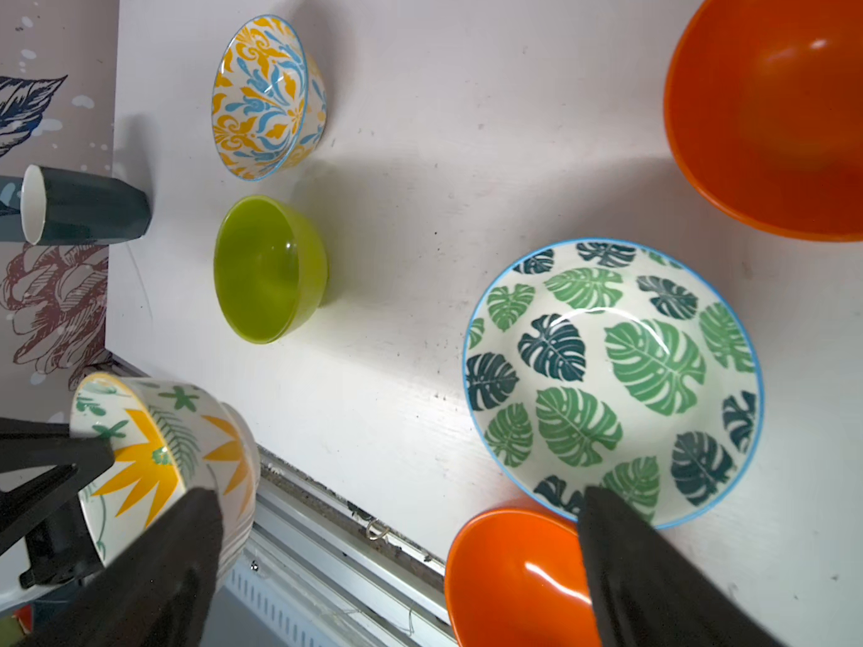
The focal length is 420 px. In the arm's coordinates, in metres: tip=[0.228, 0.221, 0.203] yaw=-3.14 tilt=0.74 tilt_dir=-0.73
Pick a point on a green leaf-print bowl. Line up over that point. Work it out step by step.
Green leaf-print bowl: at (612, 380)
Spot straight below the gripper: (572, 371)
Offset right in the image ≈ 0.020 m
Offset up in the image ≈ -0.003 m
Image right, in the arm's axes = (cos(yaw), sin(yaw)) = (cos(-3.14), sin(-3.14)) = (-1.000, -0.002)
Image up, in the arm's axes = (-sin(yaw), cos(yaw)) = (0.002, -1.000)
Move = offset right × image right + offset up × image up = 0.020 × (-1.000, -0.002) + (-0.003) × (0.002, -1.000) = (-0.020, 0.003) m
Target = tip + move = (0.228, 0.221) + (-0.020, 0.003) = (0.208, 0.224) m
Length of the move = √((-0.020)² + 0.003²) = 0.02022 m
Already lined up (within 0.02 m)? 0.02022 ≥ 0.02, so no
